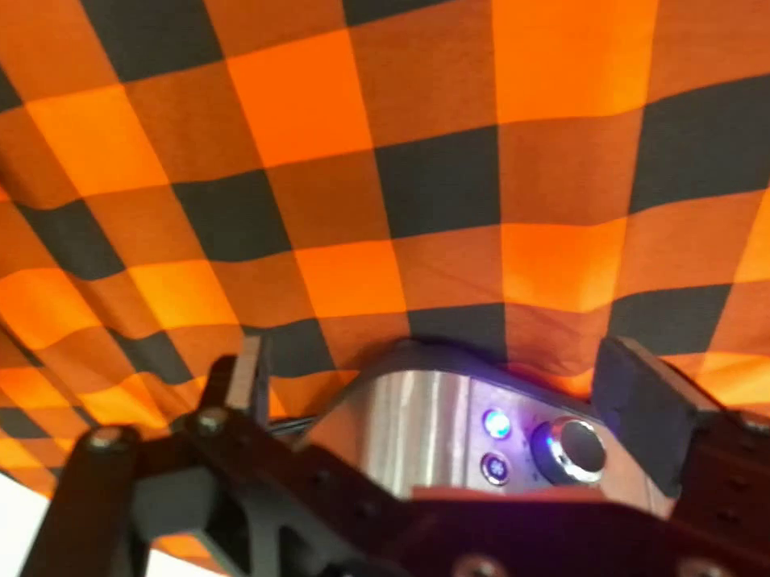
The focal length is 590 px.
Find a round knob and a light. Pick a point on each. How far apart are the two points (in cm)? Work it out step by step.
Round knob: pixel (569, 454), depth ≈ 22.1 cm
Light: pixel (497, 424), depth ≈ 23.1 cm
Difference across the image ≈ 2.5 cm
Depth difference = 23.1 − 22.1 = 1.0 cm
Total distance = √(difference across the image² + depth difference²) = √(2.5² + 1.0²) = 2.7 cm
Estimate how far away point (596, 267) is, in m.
0.215
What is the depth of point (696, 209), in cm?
19.2
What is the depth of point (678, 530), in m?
0.079
